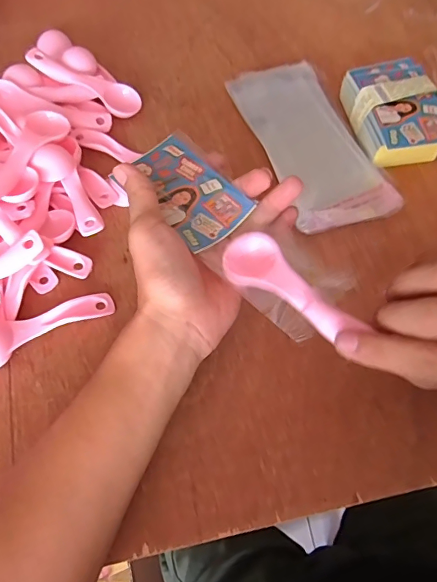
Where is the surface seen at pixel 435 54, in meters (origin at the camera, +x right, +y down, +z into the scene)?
(0.230, -0.250, 0.502)

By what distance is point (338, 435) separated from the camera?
30.3 centimetres

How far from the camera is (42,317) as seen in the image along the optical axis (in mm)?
335

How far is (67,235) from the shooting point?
1.184ft

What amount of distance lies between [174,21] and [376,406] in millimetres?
481

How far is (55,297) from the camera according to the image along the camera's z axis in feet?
1.157

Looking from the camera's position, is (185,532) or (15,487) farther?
(185,532)

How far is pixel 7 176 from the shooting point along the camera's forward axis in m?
0.355

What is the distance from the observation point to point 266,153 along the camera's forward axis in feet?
1.390

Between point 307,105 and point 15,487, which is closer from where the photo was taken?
point 15,487

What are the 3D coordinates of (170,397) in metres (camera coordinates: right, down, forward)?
(-0.030, 0.067, 0.268)

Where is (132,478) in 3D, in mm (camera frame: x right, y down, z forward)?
(-51, 111, 249)

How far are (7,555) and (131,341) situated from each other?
12.9cm

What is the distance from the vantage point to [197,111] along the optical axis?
45.7cm

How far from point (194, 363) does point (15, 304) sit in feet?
0.524

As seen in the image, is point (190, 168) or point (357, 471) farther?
point (190, 168)

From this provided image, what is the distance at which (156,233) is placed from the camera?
271 mm

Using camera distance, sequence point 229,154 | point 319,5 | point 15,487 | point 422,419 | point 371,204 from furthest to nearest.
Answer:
1. point 319,5
2. point 229,154
3. point 371,204
4. point 422,419
5. point 15,487

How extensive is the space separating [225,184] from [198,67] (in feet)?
0.765

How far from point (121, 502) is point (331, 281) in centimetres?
23.0

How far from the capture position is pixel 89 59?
0.465 m

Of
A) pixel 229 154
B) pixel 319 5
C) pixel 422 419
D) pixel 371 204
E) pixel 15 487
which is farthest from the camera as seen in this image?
pixel 319 5
